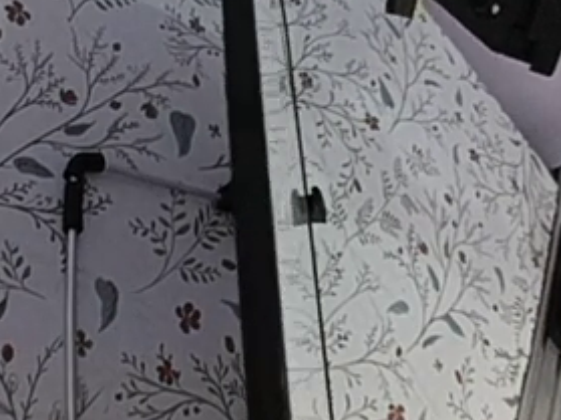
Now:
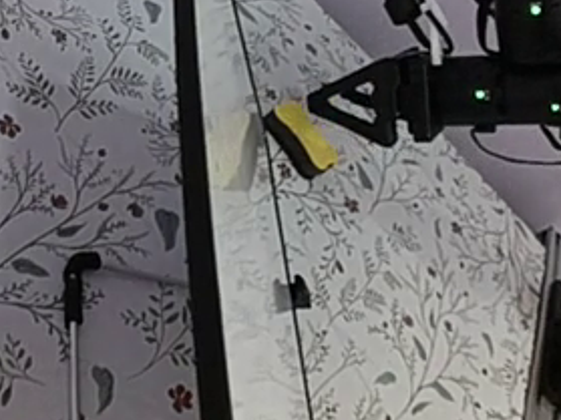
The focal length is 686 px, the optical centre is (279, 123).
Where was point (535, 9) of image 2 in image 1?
moved
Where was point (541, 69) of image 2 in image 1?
moved
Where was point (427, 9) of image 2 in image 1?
moved
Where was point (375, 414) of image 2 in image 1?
[386, 345]
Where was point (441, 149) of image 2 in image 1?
[462, 73]
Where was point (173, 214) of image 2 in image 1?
[189, 116]
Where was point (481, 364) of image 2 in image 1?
[492, 300]
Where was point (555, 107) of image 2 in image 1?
moved
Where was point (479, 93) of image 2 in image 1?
moved
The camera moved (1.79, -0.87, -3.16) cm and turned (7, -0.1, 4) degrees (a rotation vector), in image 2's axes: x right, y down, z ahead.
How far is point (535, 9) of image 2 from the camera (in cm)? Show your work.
In image 1: it moved, so can't triangulate
Estimated depth ≈ 44.3 cm
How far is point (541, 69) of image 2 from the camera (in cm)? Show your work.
In image 1: it moved, so can't triangulate
Estimated depth ≈ 47.8 cm
